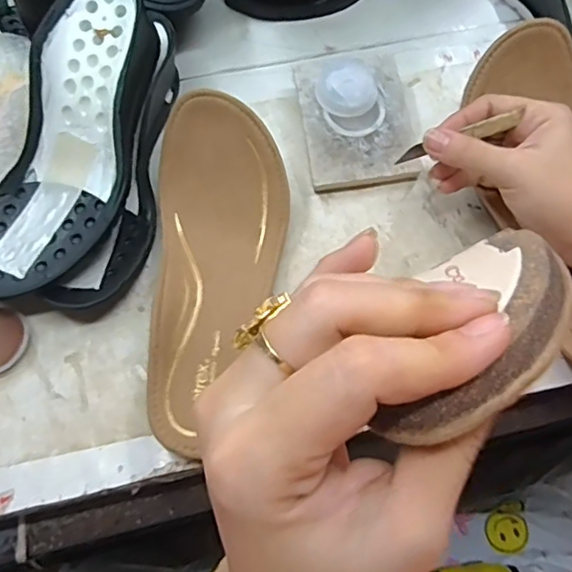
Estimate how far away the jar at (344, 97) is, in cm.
42.3
